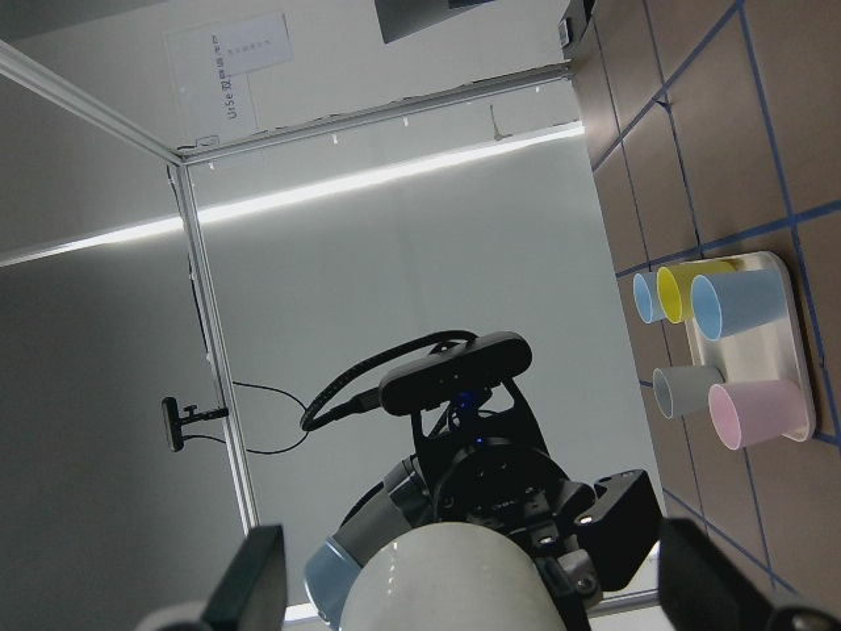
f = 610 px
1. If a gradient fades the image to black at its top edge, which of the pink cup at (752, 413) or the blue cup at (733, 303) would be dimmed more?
The blue cup
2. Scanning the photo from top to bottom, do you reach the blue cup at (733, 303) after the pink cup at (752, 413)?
No
